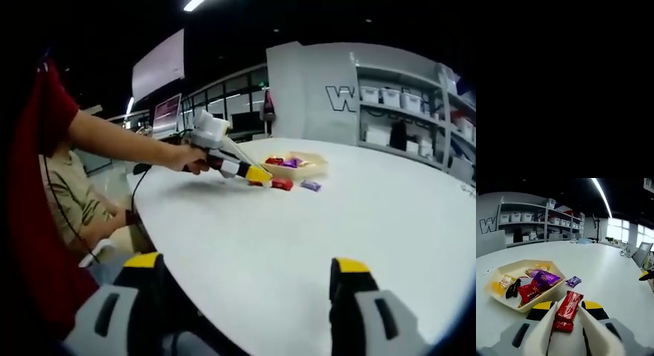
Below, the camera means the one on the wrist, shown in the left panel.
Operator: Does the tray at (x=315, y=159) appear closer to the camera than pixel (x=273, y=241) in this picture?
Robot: no
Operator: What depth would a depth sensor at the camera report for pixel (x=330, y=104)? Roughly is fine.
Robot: 203 centimeters
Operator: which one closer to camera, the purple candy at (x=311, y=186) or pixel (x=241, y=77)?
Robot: the purple candy at (x=311, y=186)
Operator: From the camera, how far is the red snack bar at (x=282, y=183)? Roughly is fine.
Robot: 31 centimeters
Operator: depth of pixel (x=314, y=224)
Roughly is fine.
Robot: 20 centimeters
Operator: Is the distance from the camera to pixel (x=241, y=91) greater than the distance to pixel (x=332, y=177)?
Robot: yes
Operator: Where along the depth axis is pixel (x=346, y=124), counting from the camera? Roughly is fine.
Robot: 93 centimeters
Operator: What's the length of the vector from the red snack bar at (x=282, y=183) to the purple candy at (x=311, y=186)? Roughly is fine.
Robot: 6 centimeters
